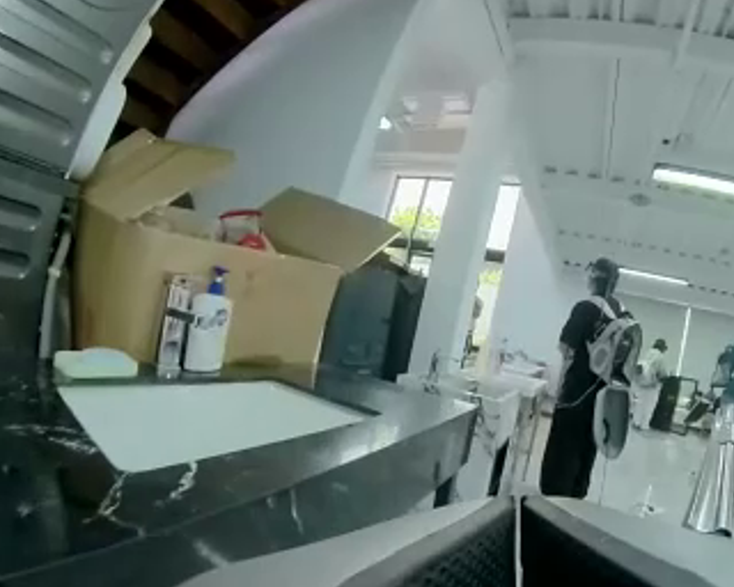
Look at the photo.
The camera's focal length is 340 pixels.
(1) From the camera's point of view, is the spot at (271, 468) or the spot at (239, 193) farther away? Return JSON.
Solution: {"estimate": "spot at (239, 193)"}
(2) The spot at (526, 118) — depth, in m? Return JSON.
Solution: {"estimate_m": 2.46}
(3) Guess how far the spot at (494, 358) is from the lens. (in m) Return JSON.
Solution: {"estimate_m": 2.32}
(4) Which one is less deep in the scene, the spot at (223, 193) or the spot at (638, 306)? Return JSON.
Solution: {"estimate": "spot at (223, 193)"}
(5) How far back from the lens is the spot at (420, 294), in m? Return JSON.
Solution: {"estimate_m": 2.33}
